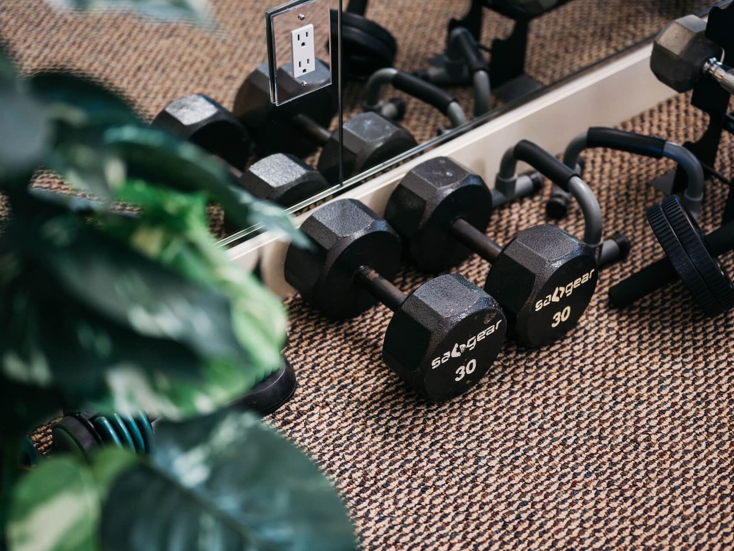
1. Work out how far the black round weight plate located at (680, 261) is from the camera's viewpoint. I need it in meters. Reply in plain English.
The range from the camera to the black round weight plate located at (680, 261) is 1.577 meters.
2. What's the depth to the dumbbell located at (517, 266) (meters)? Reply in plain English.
The dumbbell located at (517, 266) appears at a camera distance of 1.536 meters.
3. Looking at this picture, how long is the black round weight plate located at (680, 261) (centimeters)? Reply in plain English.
The longest measurement of the black round weight plate located at (680, 261) is around 15.2 centimeters.
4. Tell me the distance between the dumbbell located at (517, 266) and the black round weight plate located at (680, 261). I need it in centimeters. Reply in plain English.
The distance from the dumbbell located at (517, 266) to the black round weight plate located at (680, 261) is 20.6 centimeters.
